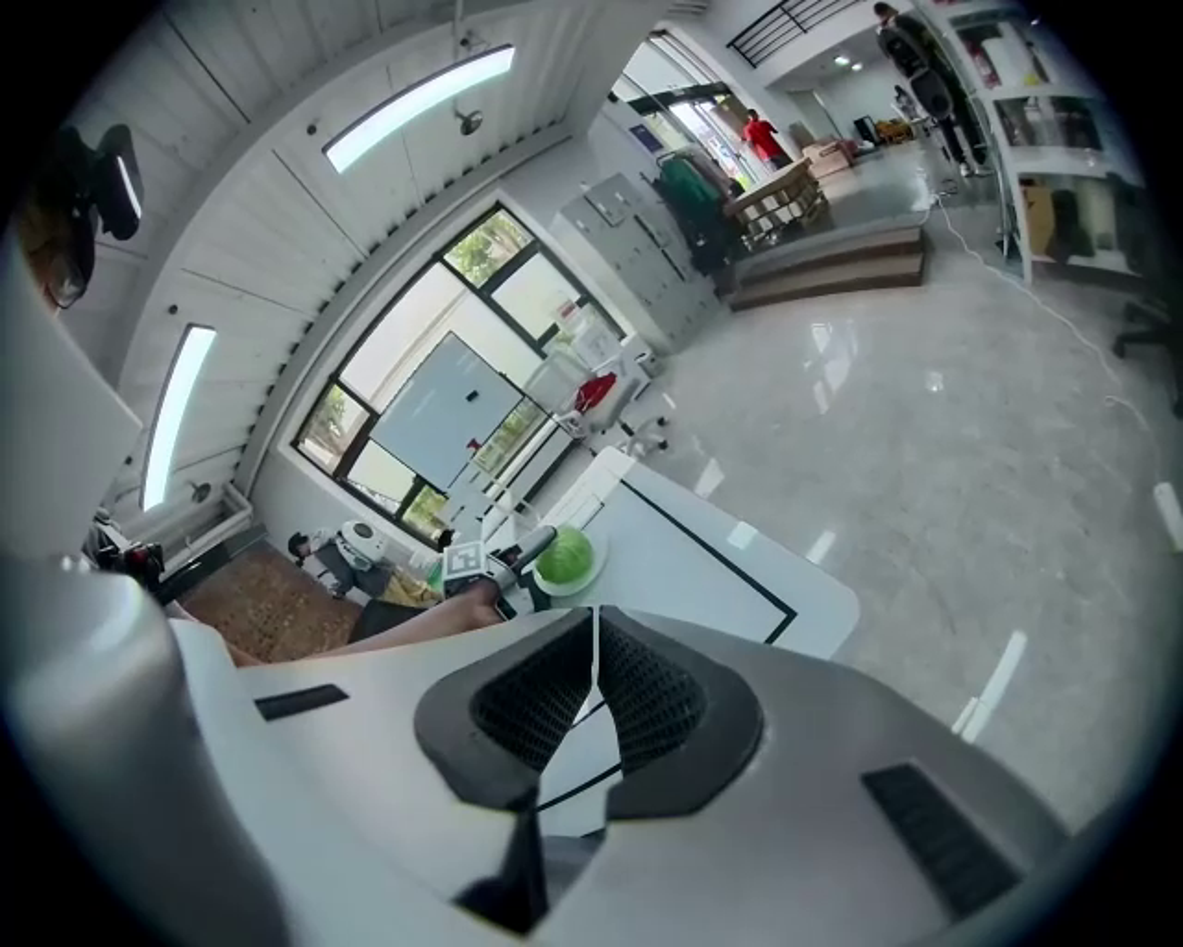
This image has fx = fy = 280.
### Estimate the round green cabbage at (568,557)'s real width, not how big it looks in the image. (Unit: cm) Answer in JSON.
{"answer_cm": 7.2}

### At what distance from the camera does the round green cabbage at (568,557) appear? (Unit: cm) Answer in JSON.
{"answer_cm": 43.8}

